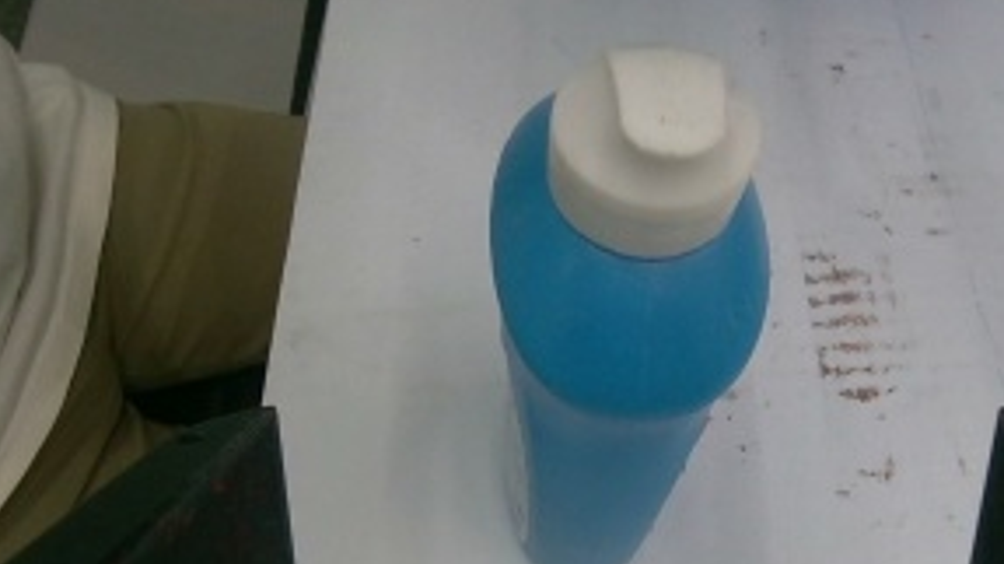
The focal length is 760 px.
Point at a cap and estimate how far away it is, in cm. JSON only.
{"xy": [655, 134], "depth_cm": 10.4}
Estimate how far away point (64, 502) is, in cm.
36.3
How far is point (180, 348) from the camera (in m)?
0.453
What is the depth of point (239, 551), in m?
0.082
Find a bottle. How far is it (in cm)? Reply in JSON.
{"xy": [627, 225], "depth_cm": 11.6}
